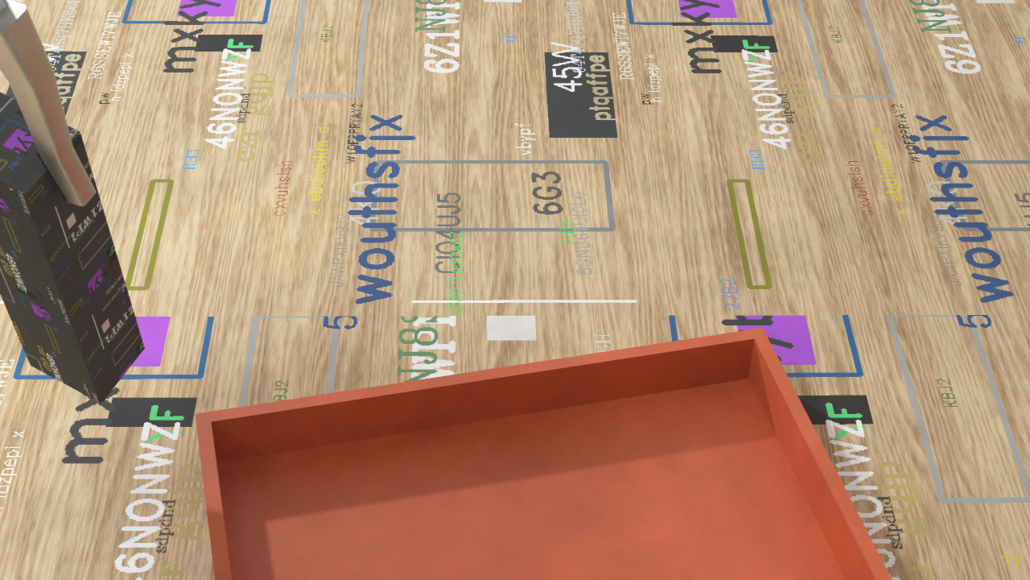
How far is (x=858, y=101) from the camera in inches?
44.73

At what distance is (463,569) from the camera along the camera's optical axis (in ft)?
2.672

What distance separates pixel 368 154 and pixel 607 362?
27.7cm

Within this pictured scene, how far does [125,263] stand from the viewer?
39.12 inches

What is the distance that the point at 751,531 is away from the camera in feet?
2.742

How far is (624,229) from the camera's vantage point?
3.362ft

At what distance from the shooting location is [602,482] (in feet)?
2.820

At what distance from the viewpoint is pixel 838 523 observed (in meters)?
0.812

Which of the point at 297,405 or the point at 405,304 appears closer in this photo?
the point at 297,405

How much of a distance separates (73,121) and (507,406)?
0.406m

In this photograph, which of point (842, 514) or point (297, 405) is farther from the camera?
point (297, 405)

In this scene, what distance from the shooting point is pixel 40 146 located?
2.100ft

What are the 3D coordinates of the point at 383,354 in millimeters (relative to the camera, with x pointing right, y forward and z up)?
(-76, 936, -37)

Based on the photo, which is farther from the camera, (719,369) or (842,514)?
(719,369)

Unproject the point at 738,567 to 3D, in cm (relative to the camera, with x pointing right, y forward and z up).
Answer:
(11.2, 81.8, -13.9)

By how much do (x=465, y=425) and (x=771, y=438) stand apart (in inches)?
6.56

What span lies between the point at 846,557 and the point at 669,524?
0.091 m
